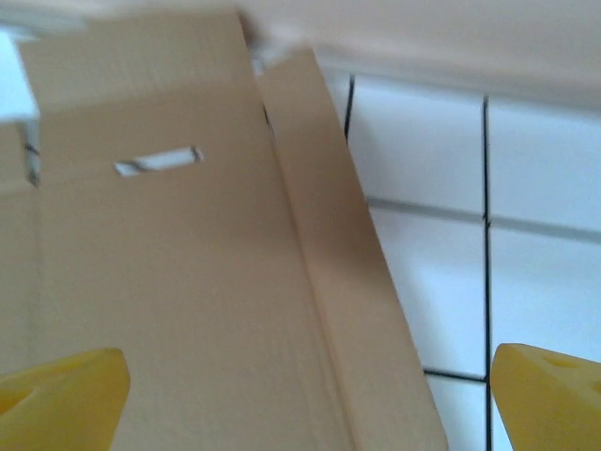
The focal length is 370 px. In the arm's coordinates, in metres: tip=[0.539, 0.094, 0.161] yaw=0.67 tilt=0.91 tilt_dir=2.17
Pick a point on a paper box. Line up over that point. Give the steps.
Paper box: pixel (169, 282)
Where the gripper would land: (288, 389)
Gap right in the image: about -0.073 m
Gap up in the image: about 0.061 m
Image right, in the arm's axes = (cos(yaw), sin(yaw)) = (cos(0.67), sin(0.67)) = (0.784, 0.621)
Image up, in the arm's axes = (-sin(yaw), cos(yaw)) = (-0.621, 0.784)
Move = gap right * image right + gap up * image up = -0.073 * (0.784, 0.621) + 0.061 * (-0.621, 0.784) = (-0.095, 0.002) m
Goal = tip + move = (0.539, 0.094) + (-0.095, 0.002) = (0.444, 0.096) m
Length of the move = sqrt((-0.095)^2 + 0.002^2) = 0.095 m
Lined up before moving (within 0.02 m)? 0.095 >= 0.02, so no
